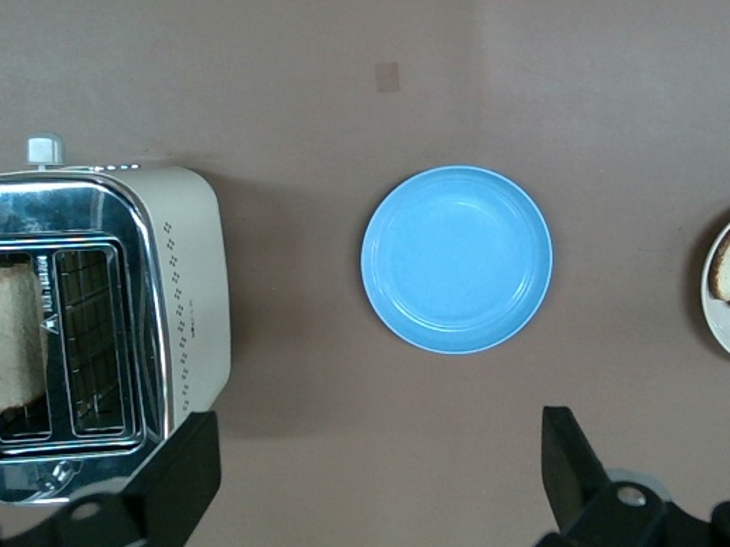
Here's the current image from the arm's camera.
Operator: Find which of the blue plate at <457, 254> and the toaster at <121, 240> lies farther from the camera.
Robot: That's the blue plate.
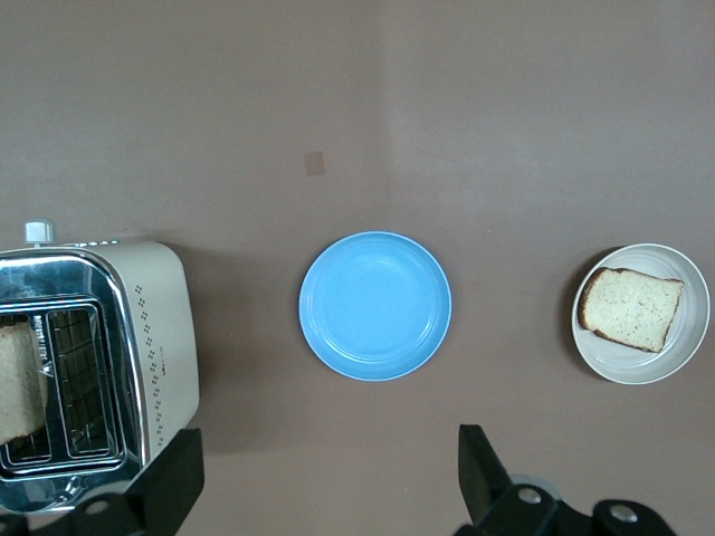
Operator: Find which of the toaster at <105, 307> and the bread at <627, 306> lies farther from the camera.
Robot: That's the bread.
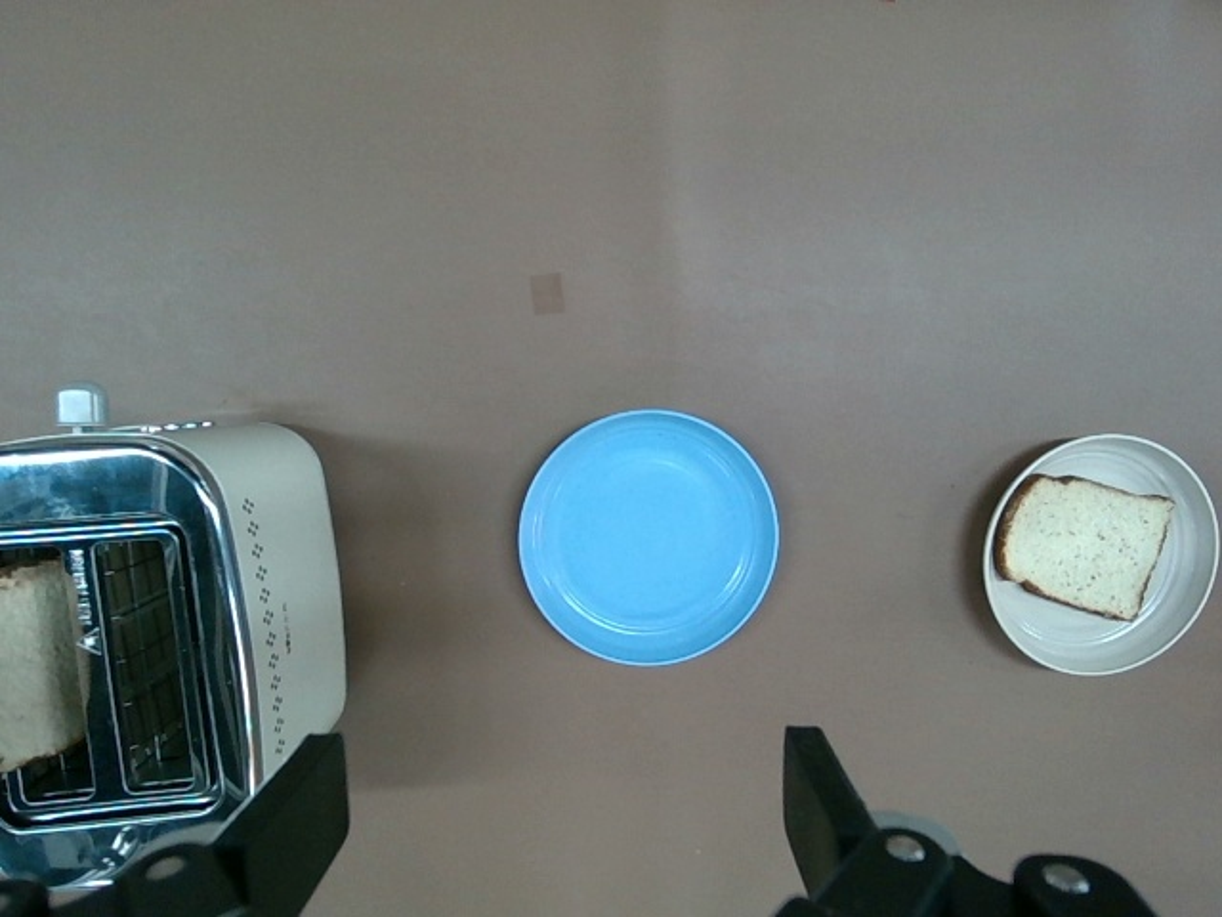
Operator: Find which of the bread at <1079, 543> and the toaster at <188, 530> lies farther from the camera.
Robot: That's the bread.
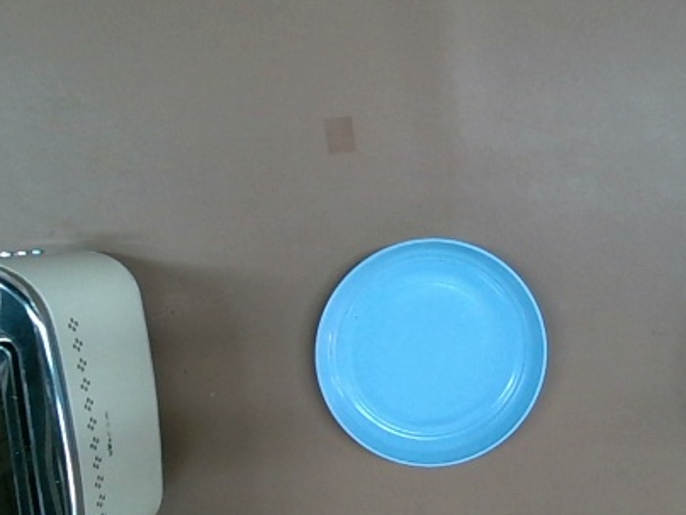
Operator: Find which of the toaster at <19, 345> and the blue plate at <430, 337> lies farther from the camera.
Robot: That's the blue plate.
